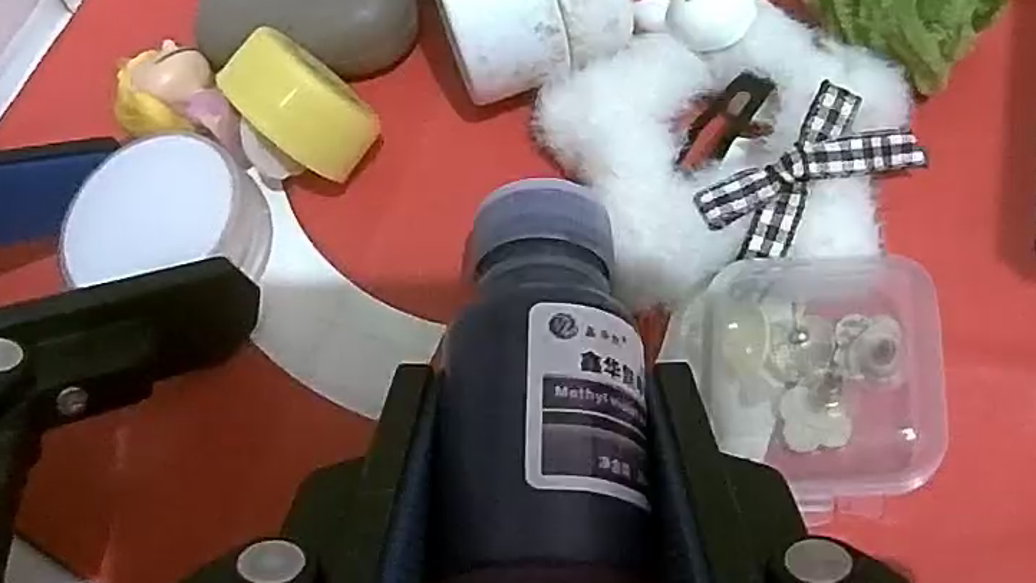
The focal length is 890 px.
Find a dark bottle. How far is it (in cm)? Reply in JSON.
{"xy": [538, 471], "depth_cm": 9.4}
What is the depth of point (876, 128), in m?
0.134
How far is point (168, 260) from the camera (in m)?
0.139
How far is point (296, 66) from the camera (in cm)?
14.8
